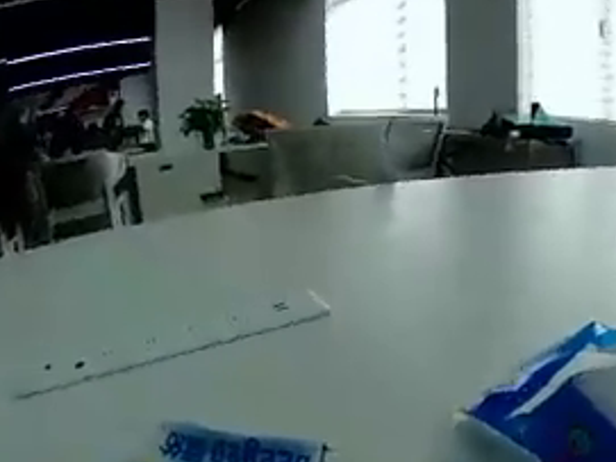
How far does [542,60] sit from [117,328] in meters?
2.63

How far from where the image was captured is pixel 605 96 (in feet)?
6.62

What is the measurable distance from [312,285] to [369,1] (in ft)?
12.67

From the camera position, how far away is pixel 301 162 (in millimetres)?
1617

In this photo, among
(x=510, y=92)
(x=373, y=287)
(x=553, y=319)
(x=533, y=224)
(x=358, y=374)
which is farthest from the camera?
(x=510, y=92)

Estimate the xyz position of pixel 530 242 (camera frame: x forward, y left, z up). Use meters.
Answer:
(0.644, -0.321, -0.012)

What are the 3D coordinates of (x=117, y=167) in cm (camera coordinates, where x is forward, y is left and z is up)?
(271.1, 115.3, 39.7)

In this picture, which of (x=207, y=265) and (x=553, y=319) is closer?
(x=553, y=319)

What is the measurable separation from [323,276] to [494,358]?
0.26 m

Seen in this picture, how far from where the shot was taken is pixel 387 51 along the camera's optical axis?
11.910 ft

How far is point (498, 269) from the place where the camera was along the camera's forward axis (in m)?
0.54

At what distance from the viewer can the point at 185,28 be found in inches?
202.35

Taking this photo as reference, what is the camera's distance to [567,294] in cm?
44.7

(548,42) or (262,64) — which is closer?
(548,42)

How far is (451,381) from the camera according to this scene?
0.32 meters

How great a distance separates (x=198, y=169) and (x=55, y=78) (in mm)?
3351

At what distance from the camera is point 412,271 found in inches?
21.77

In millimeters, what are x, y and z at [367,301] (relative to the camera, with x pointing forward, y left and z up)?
(473, -58, -70)

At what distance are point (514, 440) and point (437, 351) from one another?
0.622 ft

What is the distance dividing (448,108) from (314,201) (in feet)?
7.66

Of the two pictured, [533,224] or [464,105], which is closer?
[533,224]

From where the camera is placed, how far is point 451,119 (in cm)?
304.2

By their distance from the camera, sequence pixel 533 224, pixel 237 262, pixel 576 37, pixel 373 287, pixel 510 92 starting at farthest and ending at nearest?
pixel 510 92, pixel 576 37, pixel 533 224, pixel 237 262, pixel 373 287
